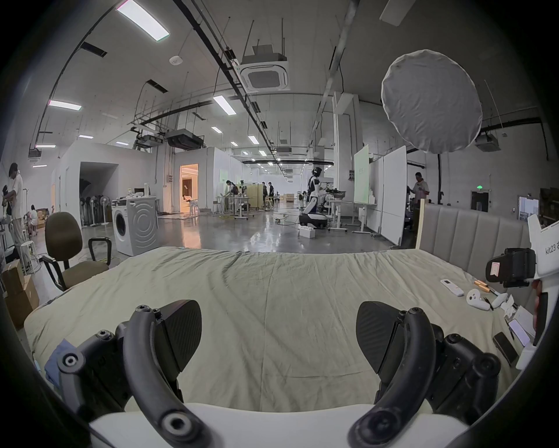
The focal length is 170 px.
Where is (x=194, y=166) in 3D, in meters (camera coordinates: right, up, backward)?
(-3.919, 2.690, -6.669)

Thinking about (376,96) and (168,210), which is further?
(168,210)

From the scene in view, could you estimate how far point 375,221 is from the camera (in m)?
3.525

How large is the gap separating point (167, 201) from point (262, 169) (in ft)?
15.090

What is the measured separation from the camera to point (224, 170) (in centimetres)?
729.1

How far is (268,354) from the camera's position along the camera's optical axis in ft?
1.005

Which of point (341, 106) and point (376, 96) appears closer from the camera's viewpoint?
point (341, 106)

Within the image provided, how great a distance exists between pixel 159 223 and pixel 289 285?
224.27 inches

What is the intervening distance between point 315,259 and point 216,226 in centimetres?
399.4

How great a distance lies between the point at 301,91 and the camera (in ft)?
16.199

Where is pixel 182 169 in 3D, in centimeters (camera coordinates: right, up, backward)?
(-456.9, 259.3, -662.9)

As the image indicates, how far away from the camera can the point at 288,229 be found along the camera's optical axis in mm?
4016

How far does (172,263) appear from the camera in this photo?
2.497 feet

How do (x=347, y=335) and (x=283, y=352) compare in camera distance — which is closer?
(x=283, y=352)

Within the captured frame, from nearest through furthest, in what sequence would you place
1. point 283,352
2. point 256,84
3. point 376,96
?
point 283,352 < point 256,84 < point 376,96

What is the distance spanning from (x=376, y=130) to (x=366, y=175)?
4.076 metres

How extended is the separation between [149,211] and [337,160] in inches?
230.46

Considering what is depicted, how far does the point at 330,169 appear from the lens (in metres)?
7.054

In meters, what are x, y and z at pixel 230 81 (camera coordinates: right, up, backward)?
(-1.162, 3.352, -2.816)

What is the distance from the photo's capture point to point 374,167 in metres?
3.529

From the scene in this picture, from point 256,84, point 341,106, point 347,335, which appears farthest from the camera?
point 341,106

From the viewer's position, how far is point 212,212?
667.8 cm

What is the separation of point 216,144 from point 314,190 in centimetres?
579.8
